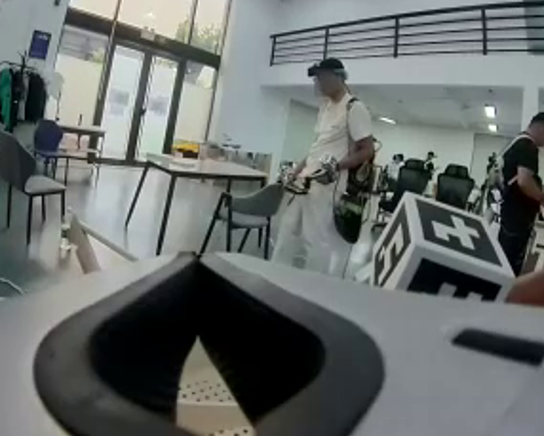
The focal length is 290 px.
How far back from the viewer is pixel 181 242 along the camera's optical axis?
9.155 ft

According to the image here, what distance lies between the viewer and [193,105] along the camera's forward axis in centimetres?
562.4

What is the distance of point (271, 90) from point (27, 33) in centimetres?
538.8

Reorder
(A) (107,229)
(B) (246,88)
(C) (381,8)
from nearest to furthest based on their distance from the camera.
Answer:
(A) (107,229) < (C) (381,8) < (B) (246,88)

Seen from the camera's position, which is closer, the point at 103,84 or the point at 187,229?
the point at 187,229

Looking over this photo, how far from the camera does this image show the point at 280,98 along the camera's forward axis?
6.828 meters

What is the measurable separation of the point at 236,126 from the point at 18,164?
16.803 ft

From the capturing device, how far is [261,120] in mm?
6631

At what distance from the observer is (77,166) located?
4147mm

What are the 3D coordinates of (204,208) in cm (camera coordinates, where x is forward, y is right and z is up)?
(385.3, -89.1, 10.5)

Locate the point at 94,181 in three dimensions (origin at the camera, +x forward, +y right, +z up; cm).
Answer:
(374.7, -260.1, 40.6)

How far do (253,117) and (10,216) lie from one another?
5.500m

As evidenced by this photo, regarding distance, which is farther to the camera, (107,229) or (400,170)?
(400,170)

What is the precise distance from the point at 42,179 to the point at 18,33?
10.169ft

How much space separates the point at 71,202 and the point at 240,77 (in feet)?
15.036

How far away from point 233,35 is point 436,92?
428.6 cm

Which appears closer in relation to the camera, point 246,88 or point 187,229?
point 187,229

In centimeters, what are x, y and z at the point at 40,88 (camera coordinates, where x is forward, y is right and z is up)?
(305.6, -340.5, 172.6)

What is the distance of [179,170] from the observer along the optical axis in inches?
91.52

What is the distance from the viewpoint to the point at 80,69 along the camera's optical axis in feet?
12.173

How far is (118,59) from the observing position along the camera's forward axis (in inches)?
164.20

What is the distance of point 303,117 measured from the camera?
24.427 feet

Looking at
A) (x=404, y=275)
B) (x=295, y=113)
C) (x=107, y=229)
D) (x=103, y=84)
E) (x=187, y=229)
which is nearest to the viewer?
(x=404, y=275)
